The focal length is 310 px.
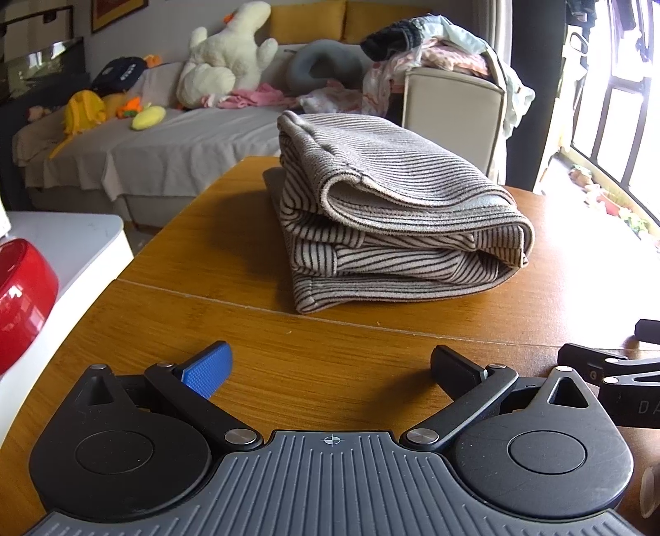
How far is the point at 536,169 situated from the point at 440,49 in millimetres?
805

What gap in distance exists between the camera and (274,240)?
0.24 m

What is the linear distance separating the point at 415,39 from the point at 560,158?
128.63 inches

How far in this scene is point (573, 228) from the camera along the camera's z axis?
28.2 centimetres

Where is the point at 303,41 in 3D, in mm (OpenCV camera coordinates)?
(-125, -1075, 1139)

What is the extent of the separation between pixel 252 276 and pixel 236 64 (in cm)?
130.0

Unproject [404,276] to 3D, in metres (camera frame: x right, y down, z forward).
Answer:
(0.046, 0.003, 0.188)

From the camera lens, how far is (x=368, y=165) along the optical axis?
0.18 m

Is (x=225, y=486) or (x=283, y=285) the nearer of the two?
(x=225, y=486)

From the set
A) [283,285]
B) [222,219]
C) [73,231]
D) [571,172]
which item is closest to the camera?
[283,285]

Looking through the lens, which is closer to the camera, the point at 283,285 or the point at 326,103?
the point at 283,285

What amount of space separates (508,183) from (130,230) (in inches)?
64.88

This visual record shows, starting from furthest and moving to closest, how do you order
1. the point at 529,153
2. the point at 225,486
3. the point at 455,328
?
the point at 529,153 > the point at 455,328 > the point at 225,486

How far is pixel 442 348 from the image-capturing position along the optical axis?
133 millimetres

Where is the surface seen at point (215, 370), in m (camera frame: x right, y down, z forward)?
(-0.049, 0.042, 0.122)

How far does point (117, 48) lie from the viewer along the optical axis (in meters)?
1.34

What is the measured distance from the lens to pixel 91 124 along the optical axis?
117.7 cm

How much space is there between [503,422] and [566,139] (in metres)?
1.77

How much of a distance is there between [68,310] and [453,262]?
0.52 meters

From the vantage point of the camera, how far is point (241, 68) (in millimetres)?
1077

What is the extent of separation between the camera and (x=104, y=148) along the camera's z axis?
94.0cm

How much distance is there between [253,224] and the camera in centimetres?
25.9
